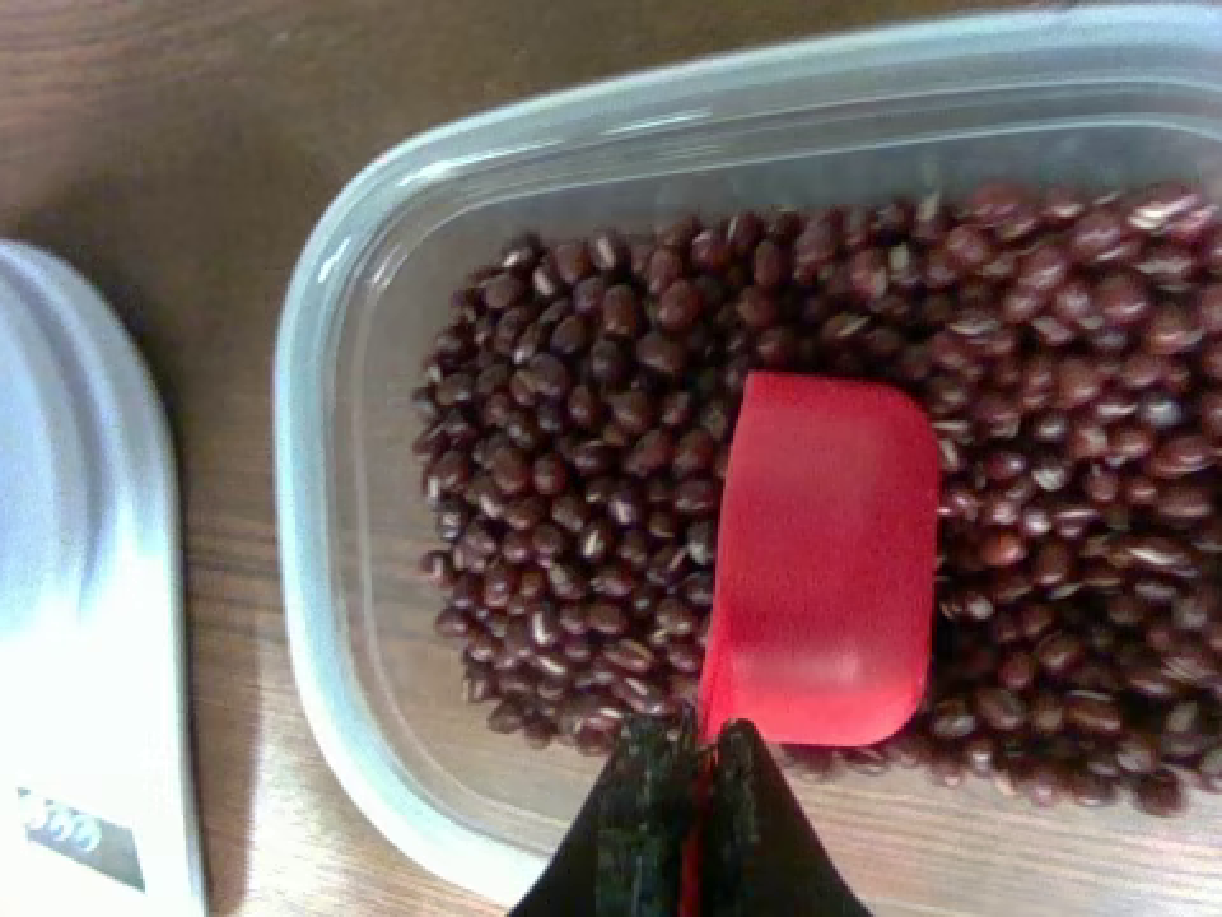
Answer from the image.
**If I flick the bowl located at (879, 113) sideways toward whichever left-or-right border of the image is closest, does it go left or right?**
right

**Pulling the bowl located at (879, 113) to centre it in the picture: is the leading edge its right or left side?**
left

